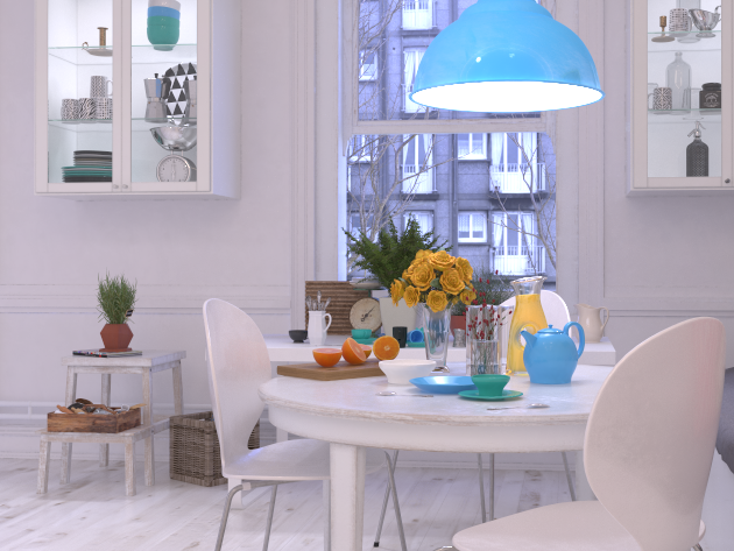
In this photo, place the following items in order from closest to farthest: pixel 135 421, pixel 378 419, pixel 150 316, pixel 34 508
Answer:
pixel 378 419 → pixel 34 508 → pixel 135 421 → pixel 150 316

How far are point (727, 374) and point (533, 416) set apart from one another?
2.34 meters

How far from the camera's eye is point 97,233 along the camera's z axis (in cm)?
508

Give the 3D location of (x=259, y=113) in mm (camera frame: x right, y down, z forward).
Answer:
(-506, -765, 4923)

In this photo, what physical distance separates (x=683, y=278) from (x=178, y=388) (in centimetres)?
233

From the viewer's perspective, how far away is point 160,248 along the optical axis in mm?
5024

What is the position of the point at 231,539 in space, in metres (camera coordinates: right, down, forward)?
(-0.45, 0.89, 3.54)

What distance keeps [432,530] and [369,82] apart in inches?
89.8

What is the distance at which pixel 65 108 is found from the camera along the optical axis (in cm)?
468

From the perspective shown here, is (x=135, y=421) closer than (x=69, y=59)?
Yes

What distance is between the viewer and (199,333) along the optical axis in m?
4.99

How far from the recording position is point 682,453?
165cm

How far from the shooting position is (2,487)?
4.45 metres

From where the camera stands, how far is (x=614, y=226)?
15.1ft

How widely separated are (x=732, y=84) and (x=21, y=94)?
3.33 meters

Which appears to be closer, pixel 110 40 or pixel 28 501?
pixel 28 501

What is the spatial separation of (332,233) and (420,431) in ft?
9.38

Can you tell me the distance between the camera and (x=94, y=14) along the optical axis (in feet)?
15.3

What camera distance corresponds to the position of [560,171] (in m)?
4.69

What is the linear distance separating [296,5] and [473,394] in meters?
3.04

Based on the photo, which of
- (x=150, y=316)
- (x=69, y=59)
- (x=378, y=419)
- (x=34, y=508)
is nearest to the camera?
(x=378, y=419)

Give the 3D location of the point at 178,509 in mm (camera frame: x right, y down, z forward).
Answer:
(-708, 885, 3994)

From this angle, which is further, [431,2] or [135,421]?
[431,2]
